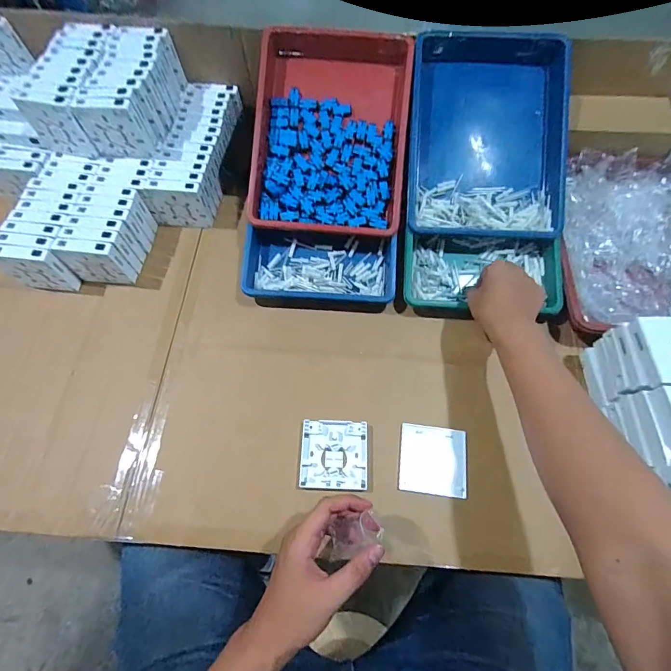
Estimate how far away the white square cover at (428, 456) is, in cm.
50.4
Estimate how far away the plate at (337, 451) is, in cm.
50.4
